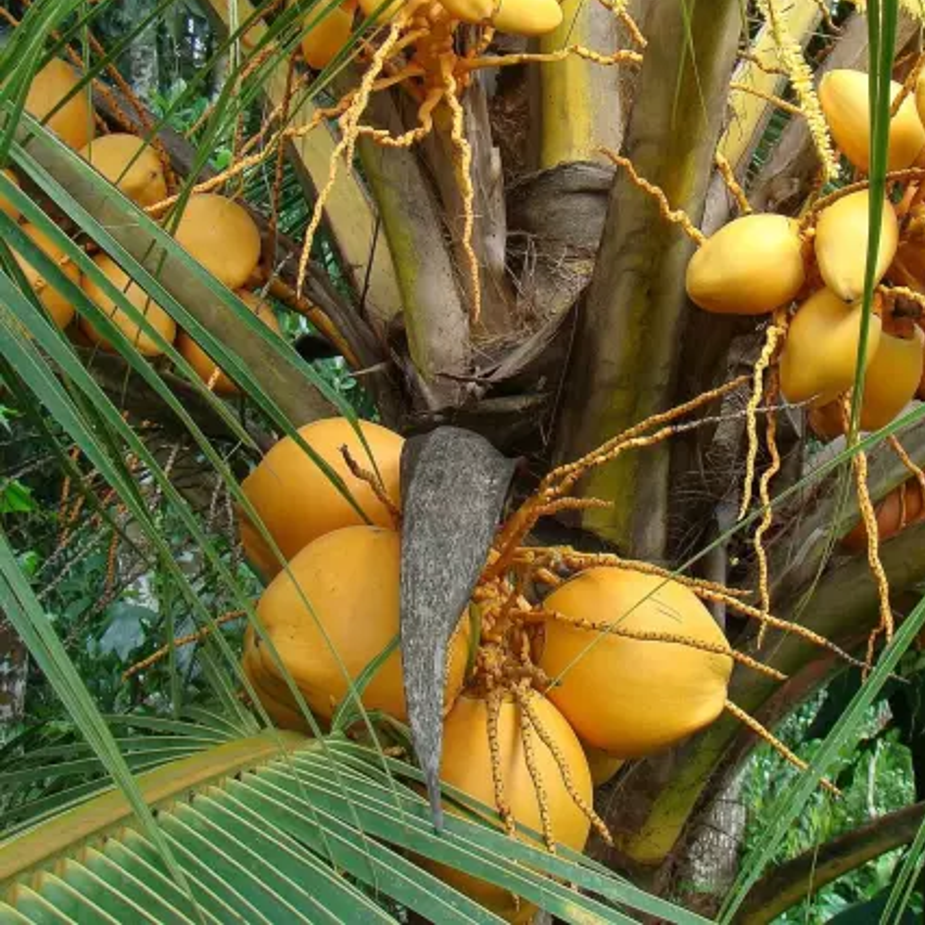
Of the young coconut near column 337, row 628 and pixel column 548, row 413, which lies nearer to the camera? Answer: The young coconut near column 337, row 628.
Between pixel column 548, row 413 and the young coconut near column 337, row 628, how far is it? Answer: 0.36m.
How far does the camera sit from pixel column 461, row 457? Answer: 1.88m.
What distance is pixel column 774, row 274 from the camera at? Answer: 1.90m.
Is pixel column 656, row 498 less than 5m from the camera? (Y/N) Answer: Y.
